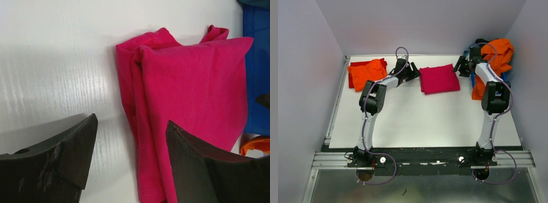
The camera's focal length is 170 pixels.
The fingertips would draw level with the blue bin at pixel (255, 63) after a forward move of 240 mm.
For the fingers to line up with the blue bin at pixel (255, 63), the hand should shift 291 mm to the right.
